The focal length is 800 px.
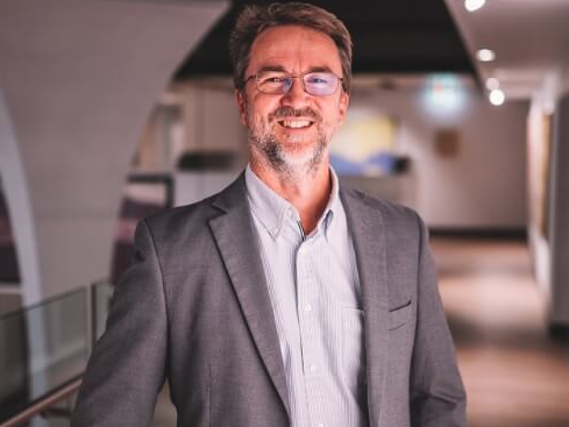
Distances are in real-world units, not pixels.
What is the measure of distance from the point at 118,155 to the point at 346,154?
13.0 metres

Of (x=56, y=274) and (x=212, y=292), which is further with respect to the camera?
(x=56, y=274)

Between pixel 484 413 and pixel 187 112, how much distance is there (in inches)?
549

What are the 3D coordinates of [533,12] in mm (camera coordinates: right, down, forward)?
(1592, -1287, 5118)

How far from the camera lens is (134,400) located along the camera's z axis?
1.54 metres

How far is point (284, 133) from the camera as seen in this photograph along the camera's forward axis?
1600 millimetres

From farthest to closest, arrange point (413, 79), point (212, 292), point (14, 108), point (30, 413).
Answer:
point (413, 79) → point (14, 108) → point (30, 413) → point (212, 292)

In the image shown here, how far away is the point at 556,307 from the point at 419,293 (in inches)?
286

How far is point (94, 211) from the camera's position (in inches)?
252

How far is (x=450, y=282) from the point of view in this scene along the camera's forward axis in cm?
1203

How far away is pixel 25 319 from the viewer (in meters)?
3.58

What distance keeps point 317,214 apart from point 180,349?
41 centimetres

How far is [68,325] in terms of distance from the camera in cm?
372

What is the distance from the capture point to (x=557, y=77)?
8.37 meters

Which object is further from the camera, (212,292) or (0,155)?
(0,155)

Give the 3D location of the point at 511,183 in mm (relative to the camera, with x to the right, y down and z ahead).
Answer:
(5209, -695, 18361)

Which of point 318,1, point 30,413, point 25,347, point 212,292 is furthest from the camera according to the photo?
point 318,1

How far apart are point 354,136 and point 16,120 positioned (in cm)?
1375

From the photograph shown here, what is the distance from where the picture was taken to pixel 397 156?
1858 cm

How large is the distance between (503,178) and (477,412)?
12984 millimetres

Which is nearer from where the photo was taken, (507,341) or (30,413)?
(30,413)

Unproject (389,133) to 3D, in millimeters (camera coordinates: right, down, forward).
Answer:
(2446, -1874, 18744)

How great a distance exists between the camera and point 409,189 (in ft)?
43.8
